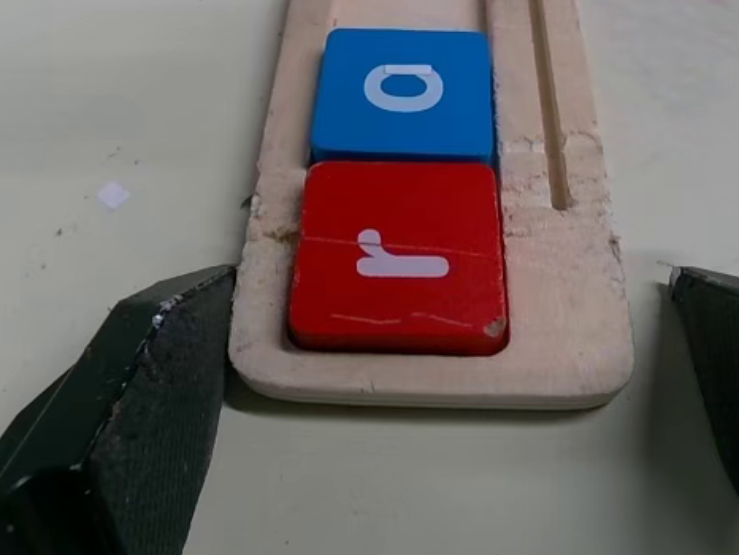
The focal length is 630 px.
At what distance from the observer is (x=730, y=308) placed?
82 millimetres

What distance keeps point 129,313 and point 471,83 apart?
7.1 centimetres

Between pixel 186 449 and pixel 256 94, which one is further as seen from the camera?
pixel 256 94

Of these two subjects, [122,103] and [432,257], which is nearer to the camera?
[432,257]

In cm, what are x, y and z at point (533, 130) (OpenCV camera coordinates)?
(3.0, -2.7, 11.2)

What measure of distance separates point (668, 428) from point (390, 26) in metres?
0.095

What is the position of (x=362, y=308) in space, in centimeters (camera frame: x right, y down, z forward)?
(-0.1, 0.4, 9.1)

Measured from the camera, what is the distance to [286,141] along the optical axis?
0.367 ft

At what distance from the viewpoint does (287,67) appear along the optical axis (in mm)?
121

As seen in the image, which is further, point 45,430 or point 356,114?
point 356,114

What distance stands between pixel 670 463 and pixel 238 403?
0.063 metres

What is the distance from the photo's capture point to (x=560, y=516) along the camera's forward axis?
0.086 m

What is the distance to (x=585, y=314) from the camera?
95mm

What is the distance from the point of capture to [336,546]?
8.5 cm

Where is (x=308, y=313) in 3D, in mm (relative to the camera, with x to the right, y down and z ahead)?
(-9, 5, 91)

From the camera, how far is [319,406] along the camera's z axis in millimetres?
94

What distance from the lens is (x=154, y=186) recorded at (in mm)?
115

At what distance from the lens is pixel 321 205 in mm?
99

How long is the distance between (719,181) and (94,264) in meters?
0.112

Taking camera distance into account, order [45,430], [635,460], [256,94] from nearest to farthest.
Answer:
[45,430] < [635,460] < [256,94]

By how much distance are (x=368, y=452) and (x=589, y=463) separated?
0.031 m

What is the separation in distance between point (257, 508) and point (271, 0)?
106 mm

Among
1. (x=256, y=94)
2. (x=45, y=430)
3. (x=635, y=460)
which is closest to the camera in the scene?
(x=45, y=430)
